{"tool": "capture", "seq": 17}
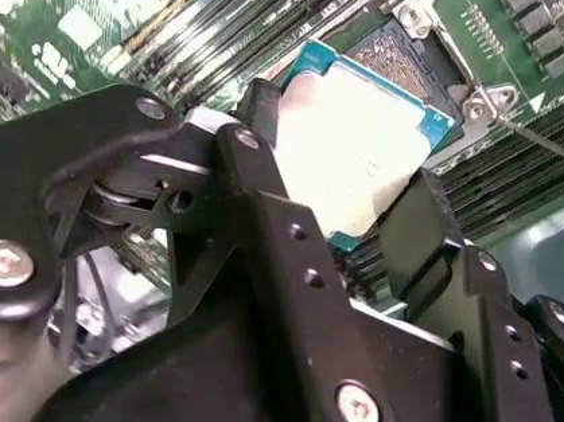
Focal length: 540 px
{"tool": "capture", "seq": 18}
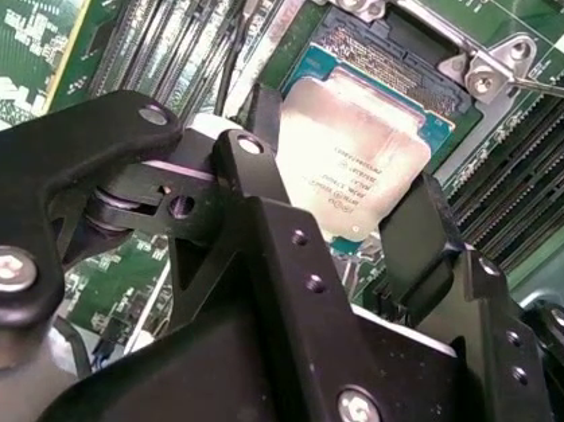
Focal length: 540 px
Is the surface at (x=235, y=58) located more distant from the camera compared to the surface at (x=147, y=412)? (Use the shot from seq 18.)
yes
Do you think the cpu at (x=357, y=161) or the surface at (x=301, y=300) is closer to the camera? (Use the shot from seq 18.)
the surface at (x=301, y=300)
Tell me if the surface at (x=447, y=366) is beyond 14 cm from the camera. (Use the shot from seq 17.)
no
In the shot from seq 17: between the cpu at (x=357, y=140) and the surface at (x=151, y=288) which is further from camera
the surface at (x=151, y=288)
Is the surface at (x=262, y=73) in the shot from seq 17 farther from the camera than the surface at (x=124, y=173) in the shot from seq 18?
yes
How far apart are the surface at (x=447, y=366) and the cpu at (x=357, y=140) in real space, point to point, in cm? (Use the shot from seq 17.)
7.0 cm
